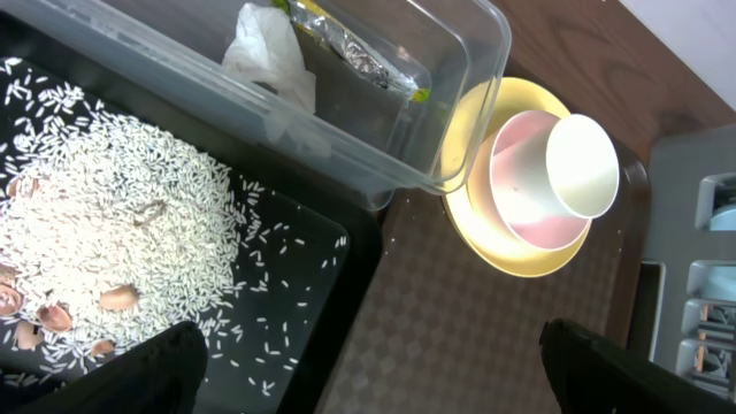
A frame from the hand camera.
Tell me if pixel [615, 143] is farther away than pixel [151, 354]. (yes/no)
Yes.

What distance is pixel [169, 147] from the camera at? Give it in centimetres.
~24.7 centimetres.

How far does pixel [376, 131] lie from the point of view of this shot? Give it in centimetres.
~30.0 centimetres.

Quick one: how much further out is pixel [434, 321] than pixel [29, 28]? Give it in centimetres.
~9.9 centimetres.

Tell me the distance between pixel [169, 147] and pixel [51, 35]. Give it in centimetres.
~8.1 centimetres.

